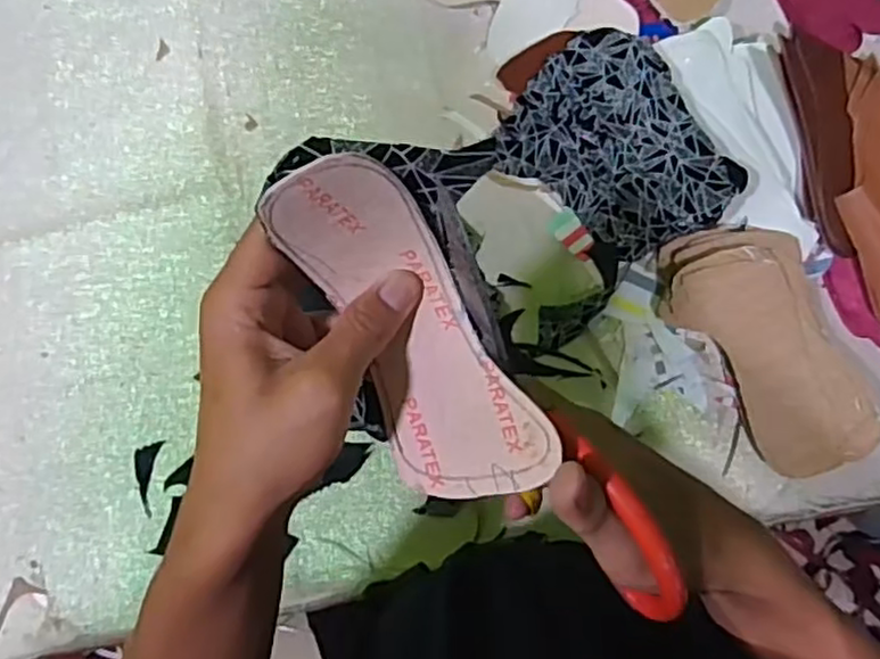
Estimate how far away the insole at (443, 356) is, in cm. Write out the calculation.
Edges: (307, 164), (508, 495)
Real size ≈ 14.9 cm
Size in the image = √((508 − 307)² + (495 − 164)²) = 387 px
Focal length ≈ 760 px
Distance = focal length × real size ÷ size in the image = 760 × 14.9 ÷ 387 = 29.3 cm
